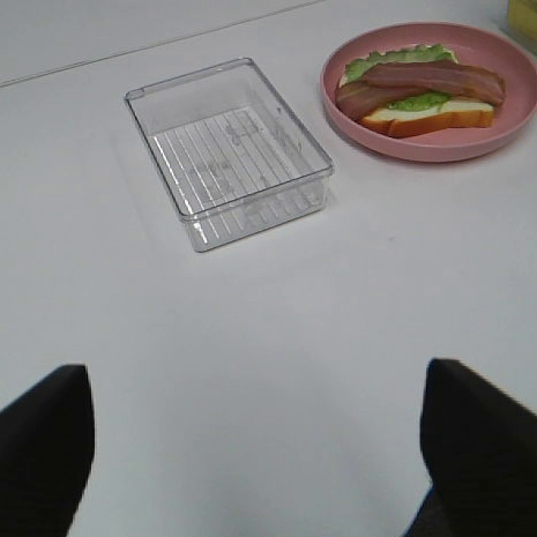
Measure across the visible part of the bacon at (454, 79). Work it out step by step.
True size ≈ 12.7 cm
Opposite edges: (372, 68), (504, 87)
Apparent size = √((504 - 372)² + (87 - 68)²) = 133 px
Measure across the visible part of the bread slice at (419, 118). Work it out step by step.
True size ≈ 12.0 cm
Opposite edges: (364, 126), (494, 109)
Apparent size = √((494 - 364)² + (126 - 109)²) = 131 px
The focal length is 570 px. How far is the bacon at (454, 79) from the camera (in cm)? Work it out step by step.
Depth = focal length · true size / apparent size = 570 · 12.7 / 133 = 54.4 cm
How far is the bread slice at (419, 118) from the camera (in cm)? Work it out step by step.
Depth = focal length · true size / apparent size = 570 · 12.0 / 131 = 52.2 cm
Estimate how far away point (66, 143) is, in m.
0.58
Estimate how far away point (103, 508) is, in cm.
34.7
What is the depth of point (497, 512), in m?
0.09
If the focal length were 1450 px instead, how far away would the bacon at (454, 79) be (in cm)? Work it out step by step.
Depth = focal length · true size / apparent size = 1450 · 12.7 / 133 = 138.5 cm
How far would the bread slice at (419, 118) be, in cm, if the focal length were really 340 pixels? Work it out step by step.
Depth = focal length · true size / apparent size = 340 · 12.0 / 131 = 31.1 cm
